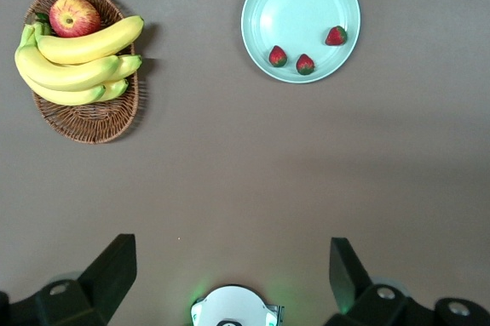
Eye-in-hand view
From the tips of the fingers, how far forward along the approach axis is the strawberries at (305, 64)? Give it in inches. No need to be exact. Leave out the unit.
16
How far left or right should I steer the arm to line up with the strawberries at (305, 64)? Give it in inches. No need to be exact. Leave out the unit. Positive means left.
-4
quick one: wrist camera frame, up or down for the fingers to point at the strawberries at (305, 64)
up
